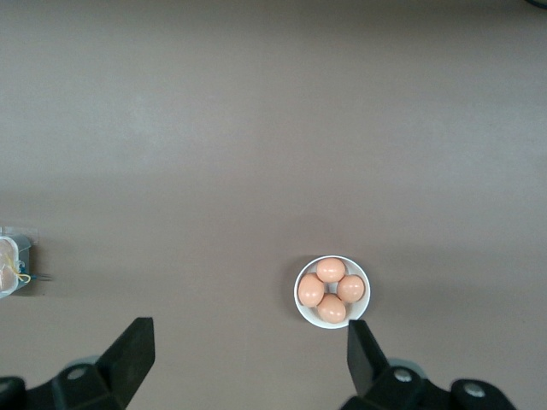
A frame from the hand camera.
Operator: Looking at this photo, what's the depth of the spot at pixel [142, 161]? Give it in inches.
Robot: 21.8 in
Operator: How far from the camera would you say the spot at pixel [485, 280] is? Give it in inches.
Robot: 21.8 in
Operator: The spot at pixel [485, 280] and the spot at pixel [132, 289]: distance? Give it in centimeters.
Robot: 60.8 cm
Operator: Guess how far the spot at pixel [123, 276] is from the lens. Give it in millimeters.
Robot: 576 mm
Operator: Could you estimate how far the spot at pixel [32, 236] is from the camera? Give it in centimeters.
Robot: 57.6 cm
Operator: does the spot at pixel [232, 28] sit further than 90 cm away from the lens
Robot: No
